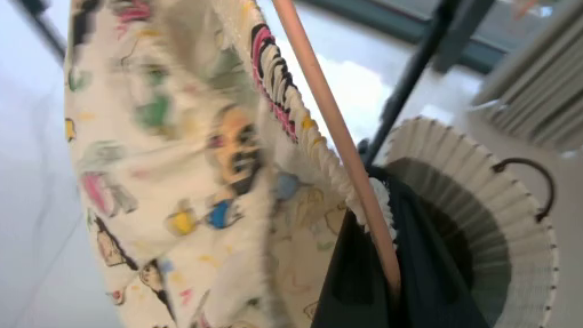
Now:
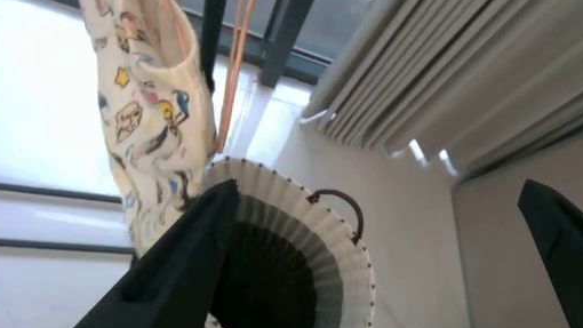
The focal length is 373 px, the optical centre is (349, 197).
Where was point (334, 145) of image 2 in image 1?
[500, 137]
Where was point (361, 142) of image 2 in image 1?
[530, 137]
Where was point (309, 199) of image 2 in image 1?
[493, 168]
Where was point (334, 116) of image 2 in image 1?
[504, 106]
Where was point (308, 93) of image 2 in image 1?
[478, 81]
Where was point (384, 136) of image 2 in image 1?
[557, 133]
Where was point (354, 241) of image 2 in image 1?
[538, 219]
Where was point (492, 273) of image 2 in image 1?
out of view
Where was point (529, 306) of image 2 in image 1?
out of view
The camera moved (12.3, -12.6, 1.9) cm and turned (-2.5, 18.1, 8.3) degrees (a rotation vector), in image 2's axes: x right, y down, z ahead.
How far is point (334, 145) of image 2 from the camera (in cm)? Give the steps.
Match in image 1: (500, 137)
Lens distortion: small
Corrected for the turn = (500, 137) rotated by (2.5, -18.1, -8.3) degrees = (365, 113)
Parallax in y = 113 - 145 = -32 px
Pixels from centre = 113 - 197 = -84 px
Depth = (focal length * move down - pixels from centre * move ahead) / parallax = (373 * (-12.6) - (-84) * 1.9) / (-32) = (-4699.8 - (-159.6)) / (-32) = -4540.2 / (-32) = 141.9 cm
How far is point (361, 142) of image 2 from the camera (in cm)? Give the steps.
Match in image 1: (530, 137)
Lens distortion: small
Corrected for the turn = (530, 137) rotated by (2.5, -18.1, -8.3) degrees = (391, 111)
Parallax in y = 111 - 142 = -31 px
Pixels from centre = 111 - 197 = -86 px
Depth = (focal length * move down - pixels from centre * move ahead) / parallax = (373 * (-12.6) - (-86) * 1.9) / (-31) = (-4699.8 - (-163.4)) / (-31) = -4536.4 / (-31) = 146.3 cm
